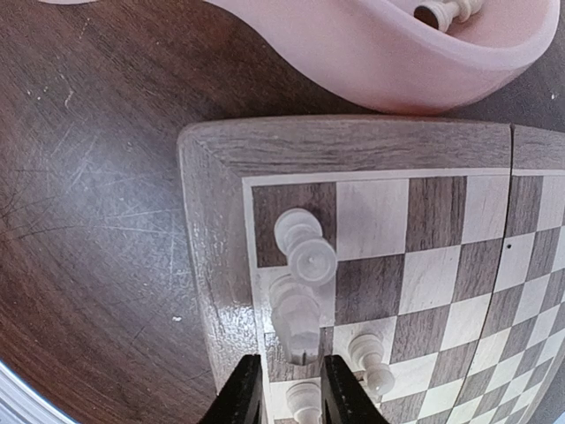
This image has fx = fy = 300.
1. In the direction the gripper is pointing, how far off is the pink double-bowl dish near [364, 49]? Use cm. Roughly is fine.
4 centimetres.
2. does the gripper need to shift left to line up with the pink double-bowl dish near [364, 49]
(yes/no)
No.
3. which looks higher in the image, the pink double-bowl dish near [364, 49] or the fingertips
The pink double-bowl dish near [364, 49].
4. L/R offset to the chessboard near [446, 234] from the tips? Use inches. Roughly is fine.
Right 3 inches.
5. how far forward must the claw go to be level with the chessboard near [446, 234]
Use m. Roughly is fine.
0.04 metres.
